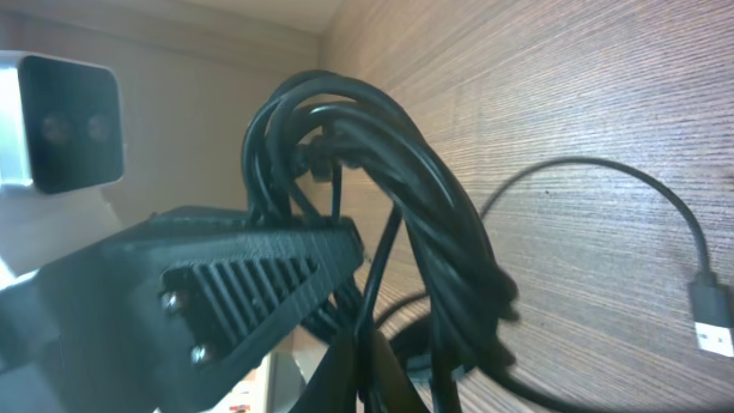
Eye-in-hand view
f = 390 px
Along the camera's viewing axis, the surface at (x=423, y=44) is 44.8 cm out.
Looking at the surface at (x=339, y=155) and the surface at (x=559, y=108), what sits nearer the lens is the surface at (x=339, y=155).
Between the surface at (x=2, y=210) and the surface at (x=674, y=382), the one that lies farther from the camera is the surface at (x=674, y=382).
The camera sees the surface at (x=487, y=11) at a depth of 34.2 cm.
The camera is separated from the surface at (x=564, y=333) by 24.4 cm.
Straight-line distance, the surface at (x=339, y=155) to the surface at (x=674, y=382): 19.6 cm.
In the real scene, the surface at (x=2, y=210) and the surface at (x=564, y=333) are separated by 27.8 cm, point to point.
